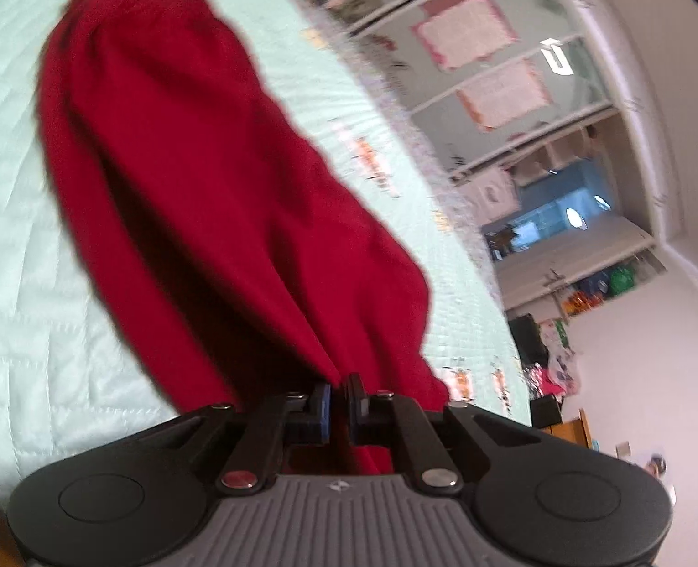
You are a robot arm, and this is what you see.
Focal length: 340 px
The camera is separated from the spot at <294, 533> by 0.045 metres.
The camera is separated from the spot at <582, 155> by 2.179 metres.
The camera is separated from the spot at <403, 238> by 0.505 metres.
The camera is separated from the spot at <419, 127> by 2.188 metres.
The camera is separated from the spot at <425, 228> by 0.666 metres.
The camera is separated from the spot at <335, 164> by 0.402 metres.
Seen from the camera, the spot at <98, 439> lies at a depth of 0.088 metres.
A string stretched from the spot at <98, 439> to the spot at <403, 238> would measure 0.468 metres.
